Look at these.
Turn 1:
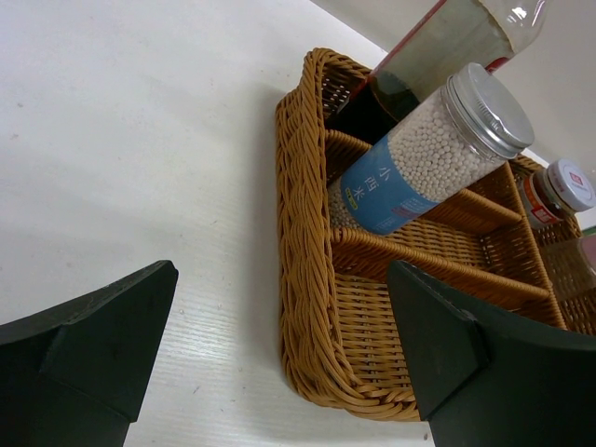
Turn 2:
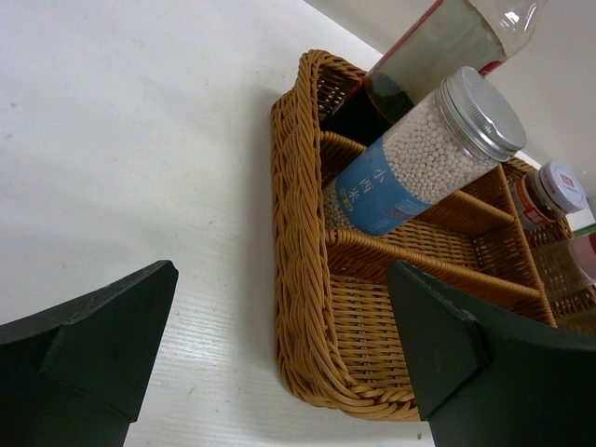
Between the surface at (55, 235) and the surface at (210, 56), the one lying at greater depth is the surface at (210, 56).
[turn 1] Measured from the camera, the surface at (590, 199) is 386 mm away.
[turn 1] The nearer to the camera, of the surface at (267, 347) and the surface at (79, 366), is the surface at (79, 366).
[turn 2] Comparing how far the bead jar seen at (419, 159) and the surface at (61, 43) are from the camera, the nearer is the bead jar seen at (419, 159).
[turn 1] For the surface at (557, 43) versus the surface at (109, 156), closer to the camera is the surface at (109, 156).
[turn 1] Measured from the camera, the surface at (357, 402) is 184 mm away.
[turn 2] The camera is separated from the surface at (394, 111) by 285 mm.
